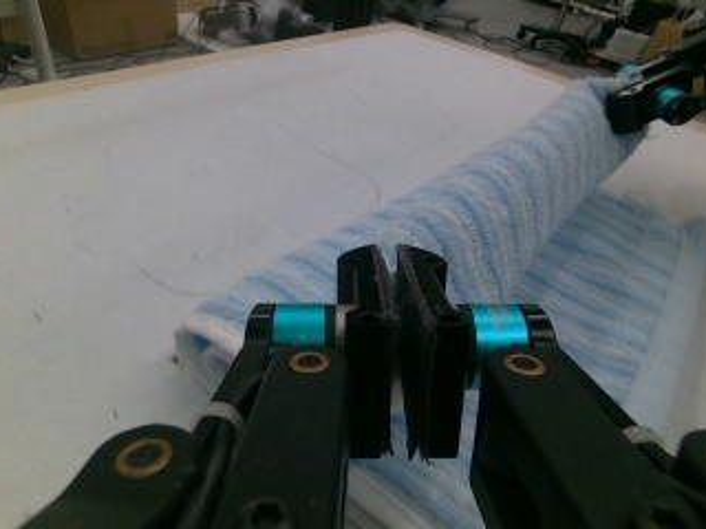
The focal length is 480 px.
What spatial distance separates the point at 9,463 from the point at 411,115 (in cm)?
33.6

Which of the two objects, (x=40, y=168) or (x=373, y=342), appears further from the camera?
(x=40, y=168)

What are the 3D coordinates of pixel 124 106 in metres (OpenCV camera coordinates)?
(-0.157, -0.108, 0.323)

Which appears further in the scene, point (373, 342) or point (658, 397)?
point (658, 397)

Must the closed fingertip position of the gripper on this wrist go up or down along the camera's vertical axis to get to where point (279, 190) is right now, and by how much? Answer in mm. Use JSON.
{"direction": "up", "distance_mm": 49}

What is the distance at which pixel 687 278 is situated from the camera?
260 mm

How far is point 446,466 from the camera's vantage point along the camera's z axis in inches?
5.78

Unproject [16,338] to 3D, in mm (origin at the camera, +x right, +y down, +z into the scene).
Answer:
(-122, 27, 169)

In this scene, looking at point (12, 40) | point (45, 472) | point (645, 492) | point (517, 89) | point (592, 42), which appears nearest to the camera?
point (645, 492)

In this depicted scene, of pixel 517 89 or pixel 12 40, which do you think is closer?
pixel 517 89

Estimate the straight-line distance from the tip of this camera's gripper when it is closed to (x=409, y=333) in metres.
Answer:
0.027

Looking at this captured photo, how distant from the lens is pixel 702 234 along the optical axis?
0.980ft

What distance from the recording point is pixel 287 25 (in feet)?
7.441

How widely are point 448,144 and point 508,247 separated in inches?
7.23

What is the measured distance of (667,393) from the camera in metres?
0.195

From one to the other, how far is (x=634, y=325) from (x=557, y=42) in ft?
11.897

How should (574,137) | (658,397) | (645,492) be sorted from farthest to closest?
(574,137) > (658,397) > (645,492)

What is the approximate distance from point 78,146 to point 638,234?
13.14 inches

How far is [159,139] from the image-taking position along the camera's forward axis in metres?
0.295

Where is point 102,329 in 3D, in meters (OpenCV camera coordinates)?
(-0.095, 0.025, 0.178)

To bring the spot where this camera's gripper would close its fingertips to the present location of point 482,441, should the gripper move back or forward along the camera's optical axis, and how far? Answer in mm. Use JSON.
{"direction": "back", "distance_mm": 38}

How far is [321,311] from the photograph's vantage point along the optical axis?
0.084 m

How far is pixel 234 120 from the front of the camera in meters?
0.332

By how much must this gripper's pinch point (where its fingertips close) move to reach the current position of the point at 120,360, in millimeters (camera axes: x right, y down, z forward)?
(-90, 27, 55)

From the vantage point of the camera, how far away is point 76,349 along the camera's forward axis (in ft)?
0.555

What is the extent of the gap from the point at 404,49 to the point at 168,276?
424 mm

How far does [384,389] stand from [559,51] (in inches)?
146.60
